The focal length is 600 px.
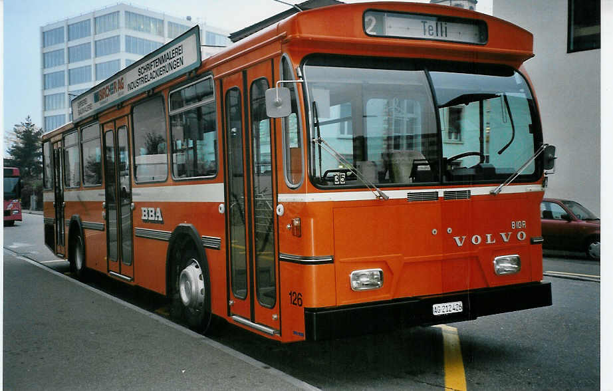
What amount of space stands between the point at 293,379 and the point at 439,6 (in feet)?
10.9

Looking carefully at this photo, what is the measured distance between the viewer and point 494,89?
5.34 meters

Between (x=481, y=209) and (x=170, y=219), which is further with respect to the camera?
(x=170, y=219)

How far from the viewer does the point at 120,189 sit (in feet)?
28.7

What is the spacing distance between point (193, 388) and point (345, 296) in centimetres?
140

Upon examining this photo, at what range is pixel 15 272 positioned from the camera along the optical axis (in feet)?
34.2

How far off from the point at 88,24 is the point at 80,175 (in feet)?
14.6

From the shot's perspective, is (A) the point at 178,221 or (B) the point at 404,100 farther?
(A) the point at 178,221

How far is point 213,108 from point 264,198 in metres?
1.37

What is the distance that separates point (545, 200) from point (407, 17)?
2.22 metres

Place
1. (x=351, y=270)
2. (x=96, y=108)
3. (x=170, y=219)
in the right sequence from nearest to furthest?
(x=351, y=270)
(x=170, y=219)
(x=96, y=108)

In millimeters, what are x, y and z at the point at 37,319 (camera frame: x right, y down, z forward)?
(-3160, 1457, 7102)

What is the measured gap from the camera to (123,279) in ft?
28.6

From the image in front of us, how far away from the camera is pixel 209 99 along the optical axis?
6.18m

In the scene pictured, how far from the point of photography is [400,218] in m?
4.89

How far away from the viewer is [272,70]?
502cm

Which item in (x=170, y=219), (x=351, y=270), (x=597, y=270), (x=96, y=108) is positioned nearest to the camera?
(x=351, y=270)

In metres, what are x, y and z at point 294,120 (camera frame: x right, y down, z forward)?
(-0.09, -0.59, 4.71)

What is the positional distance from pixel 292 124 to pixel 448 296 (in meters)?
1.93

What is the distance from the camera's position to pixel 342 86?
15.6 feet

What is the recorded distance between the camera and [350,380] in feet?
16.8

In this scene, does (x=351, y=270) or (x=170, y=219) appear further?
(x=170, y=219)

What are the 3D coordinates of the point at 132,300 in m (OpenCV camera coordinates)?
(-2.69, 1.63, 9.36)
